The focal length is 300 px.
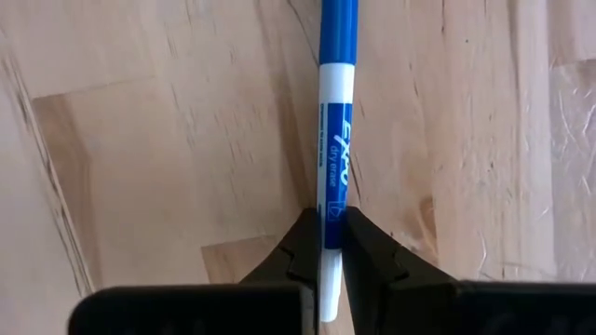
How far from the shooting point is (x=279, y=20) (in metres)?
0.089

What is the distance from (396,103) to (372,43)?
20 mm

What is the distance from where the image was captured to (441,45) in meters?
0.091

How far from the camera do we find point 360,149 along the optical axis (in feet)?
0.317

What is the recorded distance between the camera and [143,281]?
0.105 metres

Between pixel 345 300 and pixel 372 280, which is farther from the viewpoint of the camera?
pixel 345 300

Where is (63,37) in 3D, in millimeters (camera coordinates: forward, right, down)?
(90, -72, -39)

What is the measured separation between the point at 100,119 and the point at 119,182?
0.021 metres

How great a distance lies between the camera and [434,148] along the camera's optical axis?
0.317ft

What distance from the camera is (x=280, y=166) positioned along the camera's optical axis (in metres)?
0.098

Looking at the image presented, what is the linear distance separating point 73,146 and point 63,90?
17 mm

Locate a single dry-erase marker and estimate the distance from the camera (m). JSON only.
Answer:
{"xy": [332, 140], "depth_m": 0.089}

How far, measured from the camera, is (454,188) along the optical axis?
0.099 meters

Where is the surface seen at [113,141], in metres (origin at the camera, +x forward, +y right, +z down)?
(0.096, -0.061, -0.008)

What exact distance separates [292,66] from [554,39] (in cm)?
7.9

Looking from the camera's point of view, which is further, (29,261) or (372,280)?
(29,261)

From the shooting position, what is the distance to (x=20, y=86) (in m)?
0.093
